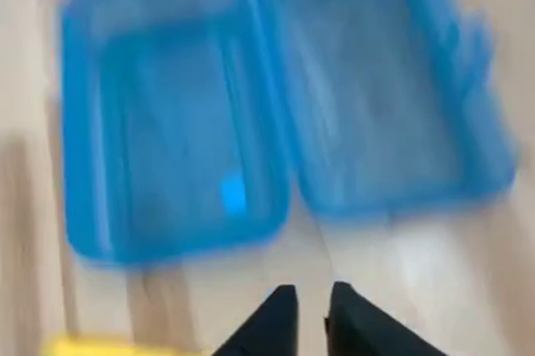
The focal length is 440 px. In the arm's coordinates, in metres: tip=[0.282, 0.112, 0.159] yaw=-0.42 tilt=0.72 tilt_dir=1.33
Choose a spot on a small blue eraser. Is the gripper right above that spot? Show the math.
Small blue eraser: at (234, 200)
Going straight down, the gripper lands at: (324, 350)
Gap right in the image ≈ -0.059 m
Gap up in the image ≈ 0.101 m
Image right, in the arm's axes = (cos(yaw), sin(yaw)) = (cos(-0.42), sin(-0.42)) = (0.913, -0.408)
Image up, in the arm's axes = (-sin(yaw), cos(yaw)) = (0.408, 0.913)
Move = gap right · image right + gap up · image up = -0.059 · (0.913, -0.408) + 0.101 · (0.408, 0.913) = (-0.013, 0.116) m
New position = tip + move = (0.282, 0.112) + (-0.013, 0.116) = (0.269, 0.228) m
Length of the move = √((-0.013)² + 0.116²) = 0.117 m
Lined up (within 0.02 m)? 0.117 ≥ 0.02, so no
